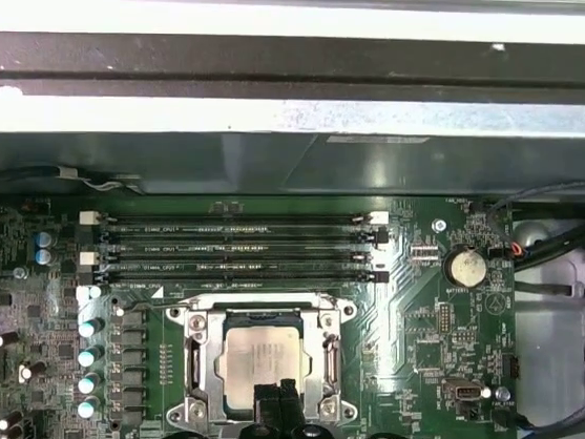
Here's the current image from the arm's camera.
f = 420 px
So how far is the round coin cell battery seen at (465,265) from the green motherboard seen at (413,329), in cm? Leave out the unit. 4.5
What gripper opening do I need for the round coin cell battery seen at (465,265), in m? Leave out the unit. 0.023
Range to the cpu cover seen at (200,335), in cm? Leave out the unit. 22.1
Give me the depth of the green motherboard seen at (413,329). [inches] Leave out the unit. 9.1
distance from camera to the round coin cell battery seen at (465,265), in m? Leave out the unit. 0.227
